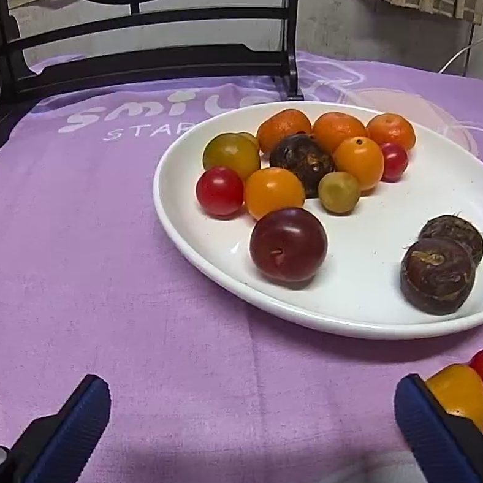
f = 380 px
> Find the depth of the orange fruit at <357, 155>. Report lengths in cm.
It's roughly 24.1 cm from the lens.
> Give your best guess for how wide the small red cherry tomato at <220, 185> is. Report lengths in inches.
About 1.2 in, judging by the image.
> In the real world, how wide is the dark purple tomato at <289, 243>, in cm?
roughly 3.8 cm
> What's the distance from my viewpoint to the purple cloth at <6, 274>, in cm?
Roughly 20.5 cm.
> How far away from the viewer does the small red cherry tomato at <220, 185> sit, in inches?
Depth: 8.7 in.
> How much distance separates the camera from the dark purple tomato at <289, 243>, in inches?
Its depth is about 7.0 in.
